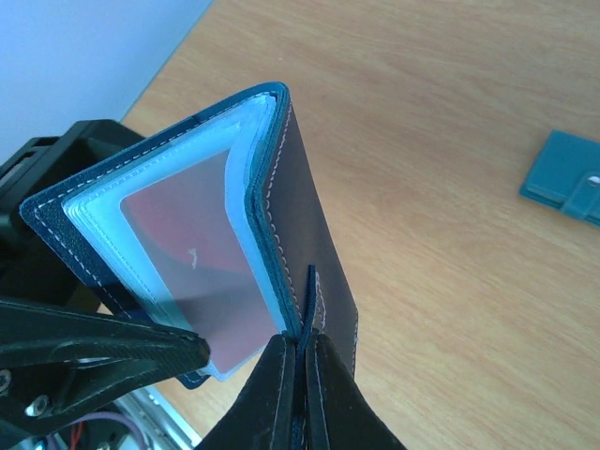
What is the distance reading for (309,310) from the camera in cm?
9.7

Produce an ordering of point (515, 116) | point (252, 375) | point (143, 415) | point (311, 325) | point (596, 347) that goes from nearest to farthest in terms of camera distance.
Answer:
point (252, 375) → point (311, 325) → point (596, 347) → point (515, 116) → point (143, 415)

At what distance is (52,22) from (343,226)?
19.54 inches

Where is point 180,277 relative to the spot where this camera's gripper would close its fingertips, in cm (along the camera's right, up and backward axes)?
(-4.1, 1.5, -3.2)

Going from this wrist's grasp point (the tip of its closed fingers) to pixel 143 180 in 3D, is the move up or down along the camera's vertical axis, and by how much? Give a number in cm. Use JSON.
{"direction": "up", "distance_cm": 4.6}

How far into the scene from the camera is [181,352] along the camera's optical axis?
4.58 inches

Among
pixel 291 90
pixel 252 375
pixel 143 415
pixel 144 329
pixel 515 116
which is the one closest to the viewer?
pixel 252 375

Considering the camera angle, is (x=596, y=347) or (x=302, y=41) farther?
(x=302, y=41)

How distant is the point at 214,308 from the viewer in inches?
5.38

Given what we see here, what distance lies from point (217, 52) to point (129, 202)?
53.8cm

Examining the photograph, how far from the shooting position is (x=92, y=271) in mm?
126

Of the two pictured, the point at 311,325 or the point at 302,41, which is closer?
the point at 311,325

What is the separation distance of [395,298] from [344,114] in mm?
239

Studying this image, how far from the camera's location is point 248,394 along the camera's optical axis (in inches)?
2.44

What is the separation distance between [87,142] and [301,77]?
399 millimetres

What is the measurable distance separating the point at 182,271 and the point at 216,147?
1.75 inches

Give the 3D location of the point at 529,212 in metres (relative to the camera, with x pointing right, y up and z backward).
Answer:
(0.239, 0.010, -0.377)

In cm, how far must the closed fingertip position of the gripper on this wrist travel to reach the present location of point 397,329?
31.4

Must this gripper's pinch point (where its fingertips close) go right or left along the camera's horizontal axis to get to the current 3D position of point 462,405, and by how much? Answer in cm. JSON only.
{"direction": "right", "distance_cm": 15.6}

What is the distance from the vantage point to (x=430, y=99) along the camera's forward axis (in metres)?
0.446

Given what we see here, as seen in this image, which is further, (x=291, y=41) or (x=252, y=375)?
(x=291, y=41)

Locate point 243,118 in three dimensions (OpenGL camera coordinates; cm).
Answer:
(-1.6, 3.0, -10.8)

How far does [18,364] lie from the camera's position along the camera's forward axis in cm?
10.8

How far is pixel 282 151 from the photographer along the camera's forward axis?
9.8cm

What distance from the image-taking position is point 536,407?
32.8 centimetres

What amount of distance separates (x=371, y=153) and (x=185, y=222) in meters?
0.365

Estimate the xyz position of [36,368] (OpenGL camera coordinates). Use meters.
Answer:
(-0.090, -0.051, -0.126)
